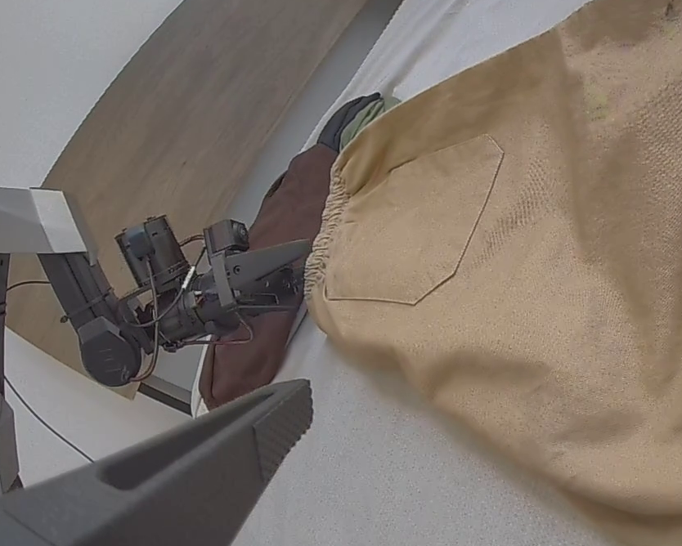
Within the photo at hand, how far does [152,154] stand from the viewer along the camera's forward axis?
97.5cm

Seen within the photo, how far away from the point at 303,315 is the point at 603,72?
0.401 meters

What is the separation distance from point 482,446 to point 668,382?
0.309 feet

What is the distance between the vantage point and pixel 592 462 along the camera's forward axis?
0.122 metres

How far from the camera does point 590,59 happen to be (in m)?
0.167

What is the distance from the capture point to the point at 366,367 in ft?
1.055

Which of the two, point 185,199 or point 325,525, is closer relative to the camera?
point 325,525

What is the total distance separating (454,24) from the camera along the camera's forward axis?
0.511m

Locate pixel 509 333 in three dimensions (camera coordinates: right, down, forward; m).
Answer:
(0.068, 0.027, 0.169)

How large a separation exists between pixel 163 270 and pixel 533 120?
36.9 cm

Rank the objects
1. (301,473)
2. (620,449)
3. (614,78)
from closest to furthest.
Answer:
(620,449), (614,78), (301,473)

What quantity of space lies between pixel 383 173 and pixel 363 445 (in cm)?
21.4

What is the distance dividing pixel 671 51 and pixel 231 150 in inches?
39.52

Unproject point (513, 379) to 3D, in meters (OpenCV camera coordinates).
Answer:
(0.064, 0.044, 0.158)

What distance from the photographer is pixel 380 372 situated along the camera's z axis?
303 millimetres

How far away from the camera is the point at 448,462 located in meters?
0.206

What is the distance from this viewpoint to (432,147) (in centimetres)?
30.6

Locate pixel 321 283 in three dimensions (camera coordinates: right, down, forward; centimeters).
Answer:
(-1.6, 0.8, 36.2)

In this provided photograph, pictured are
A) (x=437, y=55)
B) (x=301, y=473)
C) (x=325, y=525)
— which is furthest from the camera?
(x=437, y=55)

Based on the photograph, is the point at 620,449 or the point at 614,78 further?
the point at 614,78

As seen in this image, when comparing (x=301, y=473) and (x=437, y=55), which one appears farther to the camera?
(x=437, y=55)

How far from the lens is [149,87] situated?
0.969 m

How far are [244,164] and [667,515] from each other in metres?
1.043
